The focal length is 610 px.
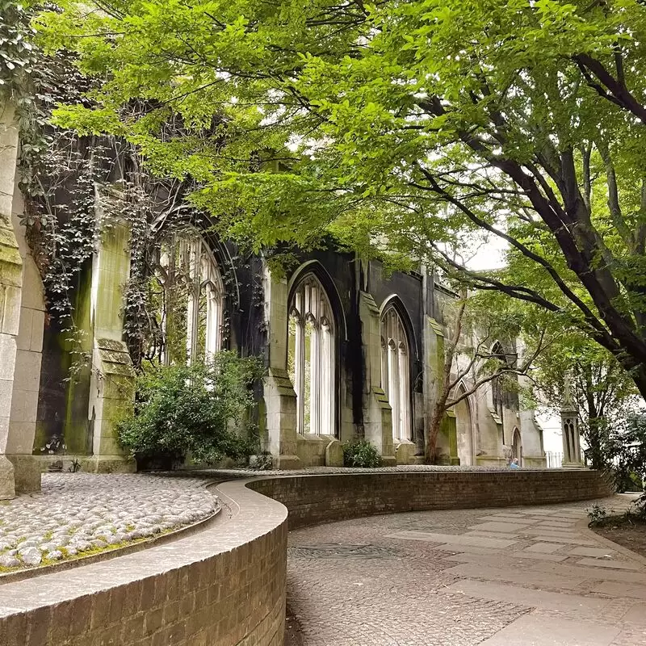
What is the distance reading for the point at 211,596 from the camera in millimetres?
2758

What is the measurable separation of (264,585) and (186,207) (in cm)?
1042

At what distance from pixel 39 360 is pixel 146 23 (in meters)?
3.94

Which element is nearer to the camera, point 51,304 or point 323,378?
point 51,304

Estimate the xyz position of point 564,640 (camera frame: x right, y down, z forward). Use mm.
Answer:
(1689, 2226, 4258)

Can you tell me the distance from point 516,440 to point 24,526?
2838cm

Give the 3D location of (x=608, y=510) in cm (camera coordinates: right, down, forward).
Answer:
(672, 442, 1431)

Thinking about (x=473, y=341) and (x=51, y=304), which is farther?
(x=473, y=341)

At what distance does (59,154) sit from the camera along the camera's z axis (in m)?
11.2

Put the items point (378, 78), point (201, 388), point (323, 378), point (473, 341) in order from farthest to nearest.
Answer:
1. point (473, 341)
2. point (323, 378)
3. point (201, 388)
4. point (378, 78)

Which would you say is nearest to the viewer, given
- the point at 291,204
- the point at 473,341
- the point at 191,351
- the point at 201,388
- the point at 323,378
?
the point at 291,204

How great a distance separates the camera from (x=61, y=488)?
702cm

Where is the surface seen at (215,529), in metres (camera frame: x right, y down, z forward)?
(-0.69, 1.32, 3.89)

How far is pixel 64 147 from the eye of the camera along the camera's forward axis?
11.5 m

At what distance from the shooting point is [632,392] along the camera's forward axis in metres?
20.1

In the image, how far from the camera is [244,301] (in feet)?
47.4

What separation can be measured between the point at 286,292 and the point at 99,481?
7314 millimetres

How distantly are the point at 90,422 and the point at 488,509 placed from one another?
913cm

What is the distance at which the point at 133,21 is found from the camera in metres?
5.86

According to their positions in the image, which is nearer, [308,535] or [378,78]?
[378,78]

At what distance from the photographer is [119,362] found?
421 inches

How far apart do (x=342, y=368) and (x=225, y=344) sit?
14.8 feet

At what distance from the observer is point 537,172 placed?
308 inches
